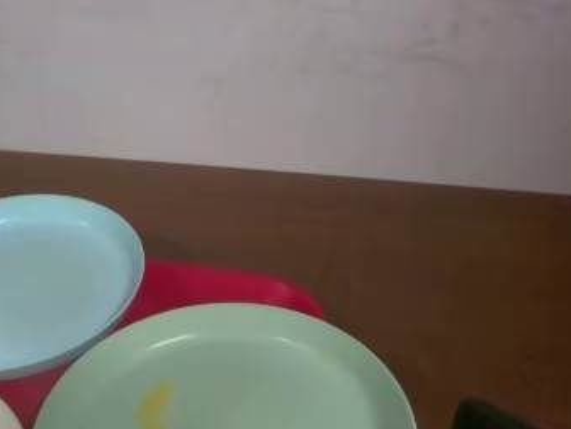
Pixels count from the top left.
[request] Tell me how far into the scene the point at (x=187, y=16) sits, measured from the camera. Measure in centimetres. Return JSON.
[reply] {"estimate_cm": 56.3}
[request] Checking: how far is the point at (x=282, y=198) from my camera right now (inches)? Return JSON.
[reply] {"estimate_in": 22.7}
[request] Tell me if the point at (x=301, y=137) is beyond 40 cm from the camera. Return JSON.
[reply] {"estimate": true}
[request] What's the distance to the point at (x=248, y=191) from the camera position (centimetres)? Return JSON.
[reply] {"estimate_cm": 58.7}
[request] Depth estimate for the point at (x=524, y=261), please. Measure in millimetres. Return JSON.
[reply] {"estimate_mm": 511}
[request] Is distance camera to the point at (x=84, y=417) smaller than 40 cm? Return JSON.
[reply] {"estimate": true}
